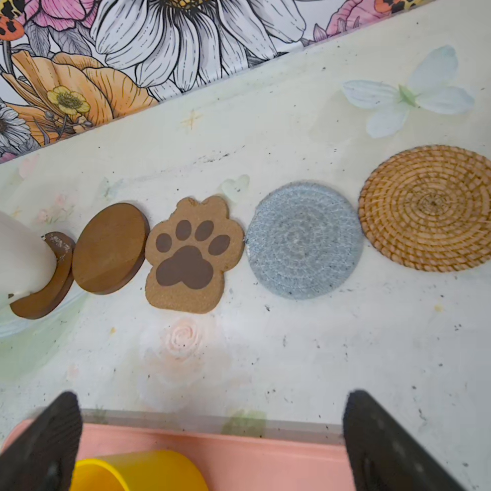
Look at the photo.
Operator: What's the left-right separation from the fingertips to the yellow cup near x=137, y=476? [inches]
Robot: 1.6 in left
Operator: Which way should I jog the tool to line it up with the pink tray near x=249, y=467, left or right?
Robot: Right
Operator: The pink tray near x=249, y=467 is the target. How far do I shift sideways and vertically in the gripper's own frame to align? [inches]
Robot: 1.2 in right / 7.0 in down
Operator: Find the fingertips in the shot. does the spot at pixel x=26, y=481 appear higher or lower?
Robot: Lower
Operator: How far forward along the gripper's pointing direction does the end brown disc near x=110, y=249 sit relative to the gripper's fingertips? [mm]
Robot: 281 mm
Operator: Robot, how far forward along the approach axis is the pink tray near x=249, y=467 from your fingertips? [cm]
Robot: 8.1 cm
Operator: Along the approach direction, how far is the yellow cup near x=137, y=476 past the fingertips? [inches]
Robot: 2.0 in
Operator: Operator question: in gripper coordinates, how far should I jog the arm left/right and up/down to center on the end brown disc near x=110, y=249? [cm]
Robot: 11.7 cm left / 12.4 cm down
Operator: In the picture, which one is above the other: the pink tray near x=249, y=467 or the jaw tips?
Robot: The jaw tips
